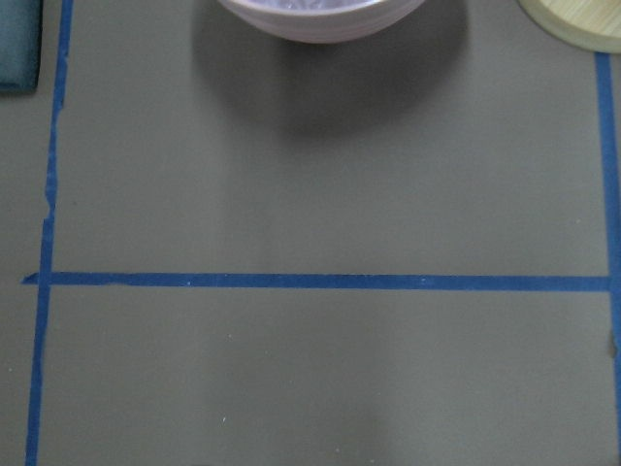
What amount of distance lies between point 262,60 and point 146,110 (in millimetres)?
96

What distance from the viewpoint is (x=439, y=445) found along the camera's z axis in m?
0.293

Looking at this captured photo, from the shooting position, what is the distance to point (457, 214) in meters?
0.307

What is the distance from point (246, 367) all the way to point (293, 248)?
0.089m

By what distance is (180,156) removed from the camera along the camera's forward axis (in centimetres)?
33.5

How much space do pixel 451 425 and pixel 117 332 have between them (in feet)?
0.791

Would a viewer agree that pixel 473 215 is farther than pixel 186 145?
No

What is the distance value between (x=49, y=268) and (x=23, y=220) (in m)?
0.044

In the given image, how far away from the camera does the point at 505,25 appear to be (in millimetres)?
316

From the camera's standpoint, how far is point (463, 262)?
30.3 centimetres

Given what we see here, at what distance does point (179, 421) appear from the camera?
0.315 m

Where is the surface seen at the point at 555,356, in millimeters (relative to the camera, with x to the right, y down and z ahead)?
(158, 81, 290)

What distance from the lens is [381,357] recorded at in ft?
0.993

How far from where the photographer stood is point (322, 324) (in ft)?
1.016

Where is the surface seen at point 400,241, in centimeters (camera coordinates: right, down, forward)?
(6.1, 0.7, 30.9)

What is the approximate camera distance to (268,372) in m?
0.311

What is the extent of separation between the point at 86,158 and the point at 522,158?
0.318 m

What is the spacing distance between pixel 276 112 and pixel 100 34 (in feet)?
0.518

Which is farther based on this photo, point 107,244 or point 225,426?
point 107,244

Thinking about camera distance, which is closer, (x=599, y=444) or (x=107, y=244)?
(x=599, y=444)

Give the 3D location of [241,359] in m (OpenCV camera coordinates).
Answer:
(-0.049, 0.090, 0.314)
